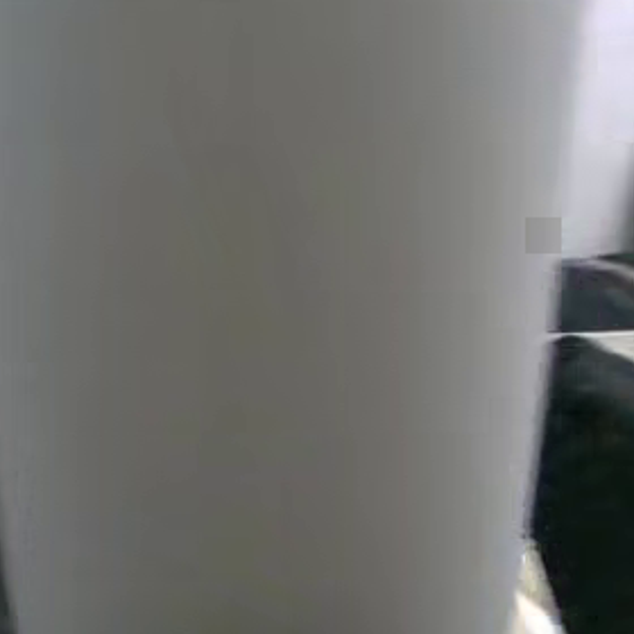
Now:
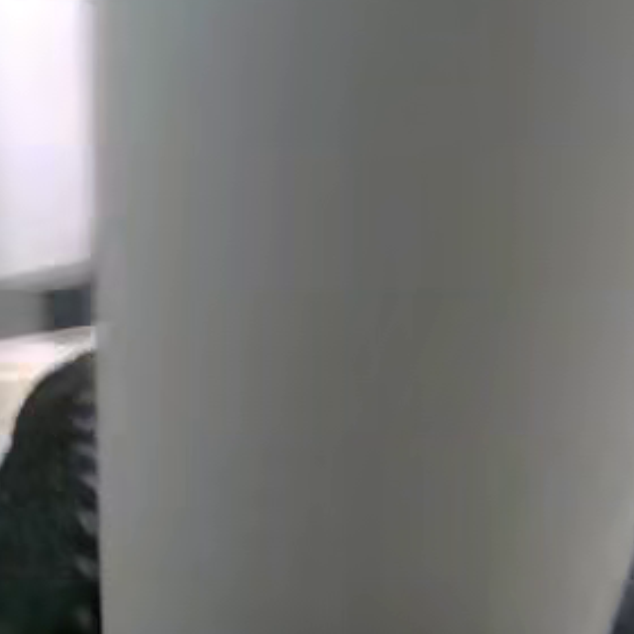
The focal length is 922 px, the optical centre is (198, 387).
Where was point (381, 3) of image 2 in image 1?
out of view
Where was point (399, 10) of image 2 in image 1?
out of view
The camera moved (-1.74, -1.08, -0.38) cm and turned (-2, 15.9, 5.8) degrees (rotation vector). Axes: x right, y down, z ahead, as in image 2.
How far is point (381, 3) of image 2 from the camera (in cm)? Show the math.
Match in image 1: out of view, so can't triangulate
Depth by eye ≈ 4.8 cm
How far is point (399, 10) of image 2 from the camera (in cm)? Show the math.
Match in image 1: out of view, so can't triangulate
Depth by eye ≈ 4.8 cm
